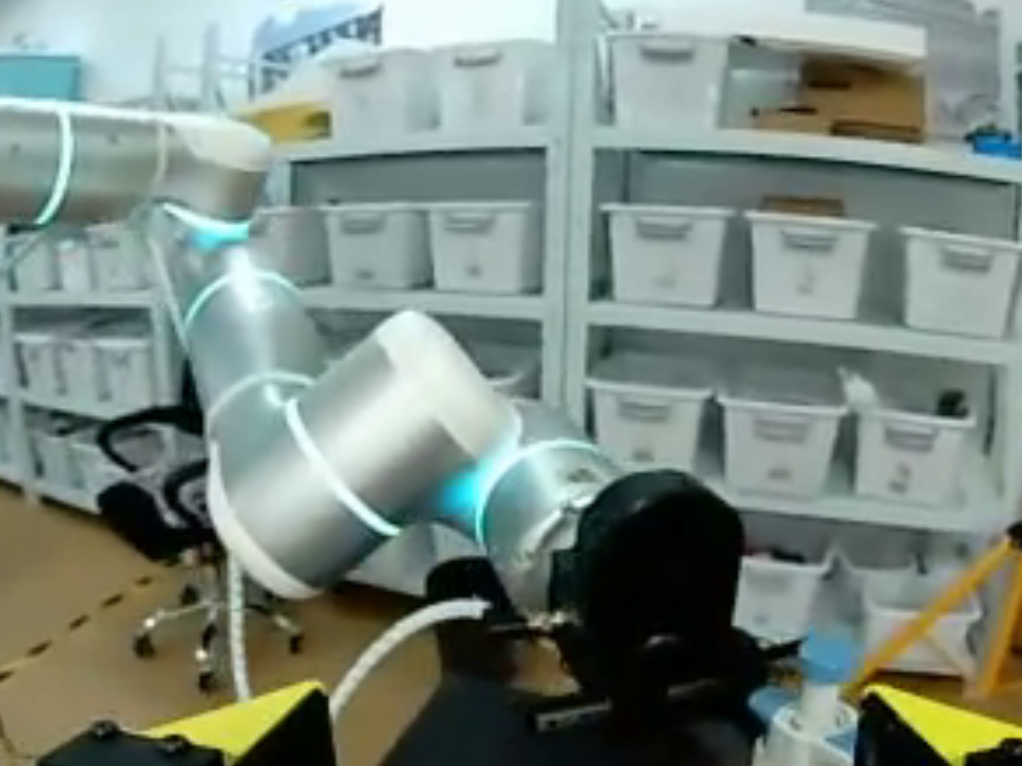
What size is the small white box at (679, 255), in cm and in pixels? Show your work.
Actual span ≈ 24.8 cm
Endpoints: (615, 253), (723, 258)
Apparent span = √((723 − 615)² + (258 − 253)²) = 108 px
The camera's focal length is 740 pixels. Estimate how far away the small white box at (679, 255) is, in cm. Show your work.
Depth = focal length × actual span ÷ apparent span = 740 × 24.8 ÷ 108 = 169.9 cm
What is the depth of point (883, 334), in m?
1.565
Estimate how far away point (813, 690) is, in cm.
20.3
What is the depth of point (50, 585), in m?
2.044
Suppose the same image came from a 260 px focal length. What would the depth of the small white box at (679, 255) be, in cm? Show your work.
Depth = focal length × actual span ÷ apparent span = 260 × 24.8 ÷ 108 = 59.7 cm
